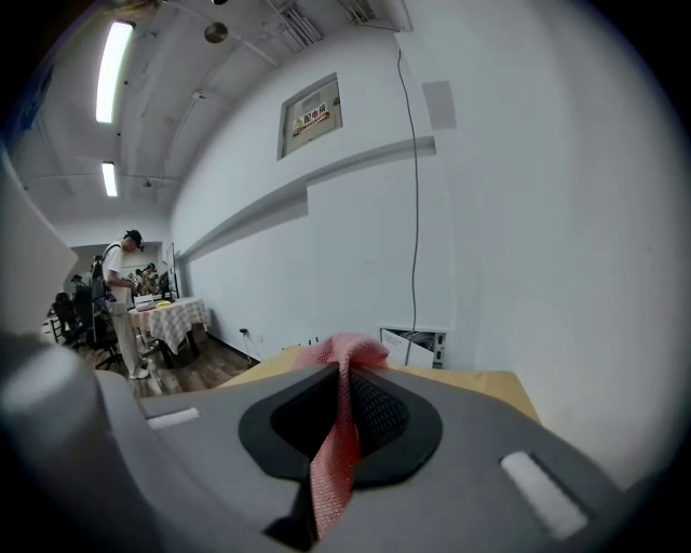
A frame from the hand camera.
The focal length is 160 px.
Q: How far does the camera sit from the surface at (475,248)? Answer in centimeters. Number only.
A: 47.5
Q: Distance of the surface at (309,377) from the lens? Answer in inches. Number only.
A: 3.2
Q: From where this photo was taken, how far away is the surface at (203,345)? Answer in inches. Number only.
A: 75.9
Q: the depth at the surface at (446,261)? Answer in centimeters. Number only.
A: 56.1
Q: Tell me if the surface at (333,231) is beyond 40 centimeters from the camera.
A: yes
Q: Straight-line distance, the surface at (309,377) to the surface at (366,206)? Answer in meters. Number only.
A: 0.733
